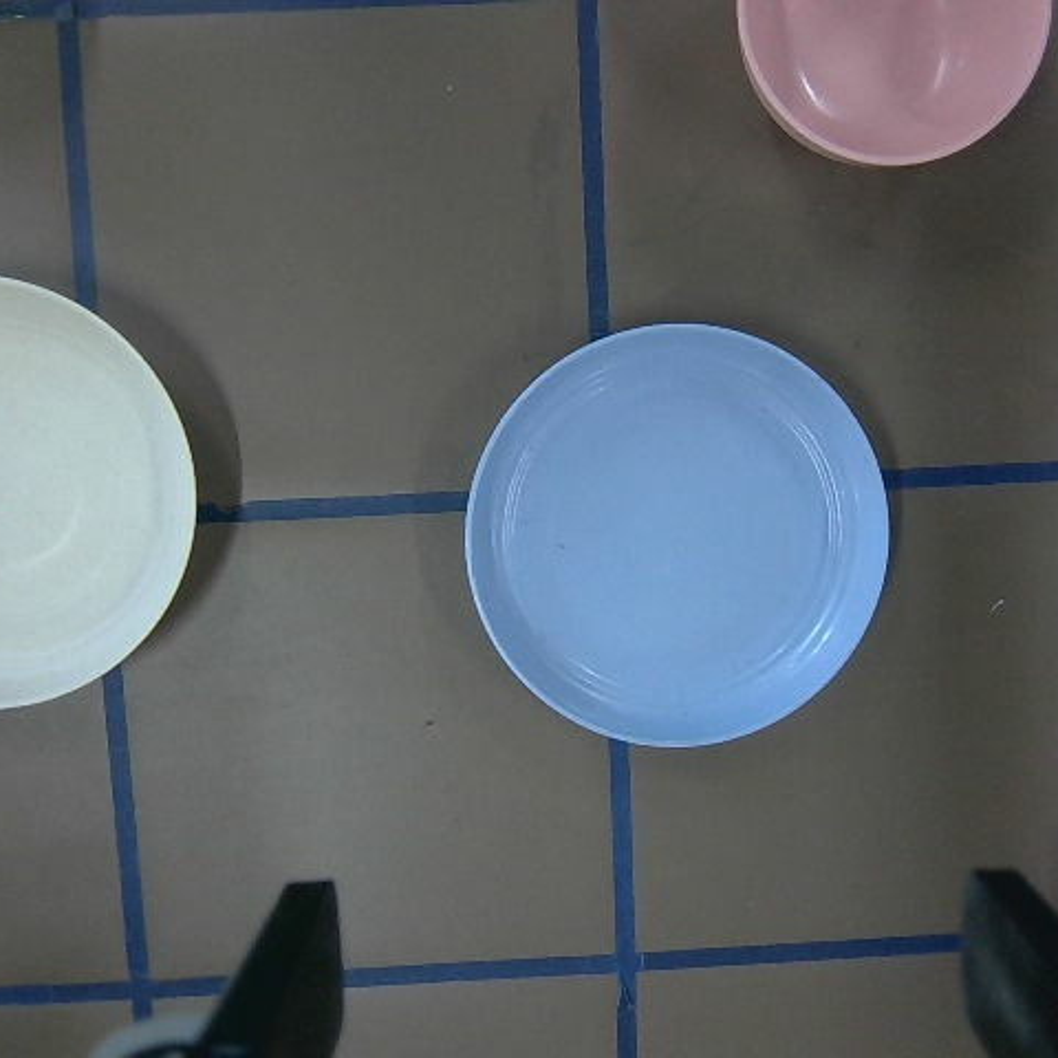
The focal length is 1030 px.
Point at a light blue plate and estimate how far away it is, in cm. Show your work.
Location: (679, 505)
Edge pixels: (677, 325), (677, 746)
Apparent span = 746 - 325 = 421 px
Actual span ≈ 20.1 cm
Depth = focal length × actual span / apparent span = 1030 × 20.1 / 421 = 49.2 cm
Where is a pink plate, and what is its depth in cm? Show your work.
Location: (880, 82)
Edge pixels: (752, 82), (1030, 82)
Apparent span = 1030 - 752 = 278 px
Actual span ≈ 12.0 cm
Depth = focal length × actual span / apparent span = 1030 × 12.0 / 278 = 44.5 cm
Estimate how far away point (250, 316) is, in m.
0.492
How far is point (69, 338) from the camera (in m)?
0.474
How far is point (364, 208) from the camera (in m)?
0.489
